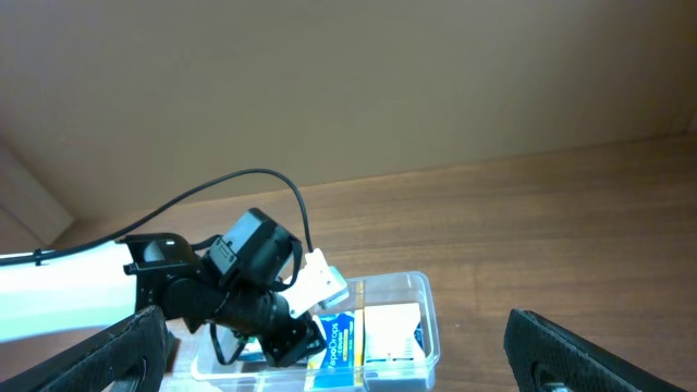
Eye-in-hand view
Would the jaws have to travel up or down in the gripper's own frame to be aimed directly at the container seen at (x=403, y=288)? down
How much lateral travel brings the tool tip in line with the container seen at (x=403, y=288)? right: 3.2 inches
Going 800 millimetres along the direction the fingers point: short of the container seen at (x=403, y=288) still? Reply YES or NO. NO
